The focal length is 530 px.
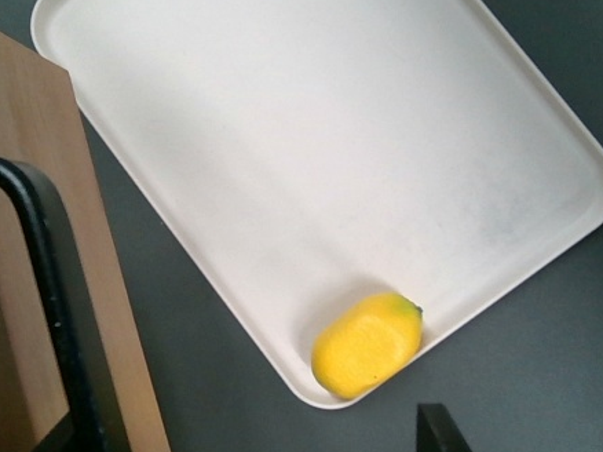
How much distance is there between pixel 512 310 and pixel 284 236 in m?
0.168

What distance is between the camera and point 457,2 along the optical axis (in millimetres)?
369

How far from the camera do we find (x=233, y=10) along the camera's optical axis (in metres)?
0.388

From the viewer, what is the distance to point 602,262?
363 mm

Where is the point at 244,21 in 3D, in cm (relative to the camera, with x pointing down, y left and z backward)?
(-14.9, 4.2, -38.7)

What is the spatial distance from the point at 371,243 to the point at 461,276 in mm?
67

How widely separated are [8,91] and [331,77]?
0.231 metres

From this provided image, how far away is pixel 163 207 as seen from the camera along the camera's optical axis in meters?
0.397

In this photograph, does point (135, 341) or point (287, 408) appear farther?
point (287, 408)

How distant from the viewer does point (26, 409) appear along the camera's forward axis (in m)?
0.153

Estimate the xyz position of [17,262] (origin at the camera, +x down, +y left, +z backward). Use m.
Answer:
(0.012, 0.094, -0.172)

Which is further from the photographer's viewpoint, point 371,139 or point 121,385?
point 371,139

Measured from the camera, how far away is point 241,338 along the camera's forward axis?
39.5 centimetres

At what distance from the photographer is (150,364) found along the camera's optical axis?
0.405 meters

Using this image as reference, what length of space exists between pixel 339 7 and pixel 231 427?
31.9 cm

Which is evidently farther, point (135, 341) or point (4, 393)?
point (135, 341)

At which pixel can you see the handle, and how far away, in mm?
(50, 285), 121 mm

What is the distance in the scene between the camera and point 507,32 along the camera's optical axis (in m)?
0.366
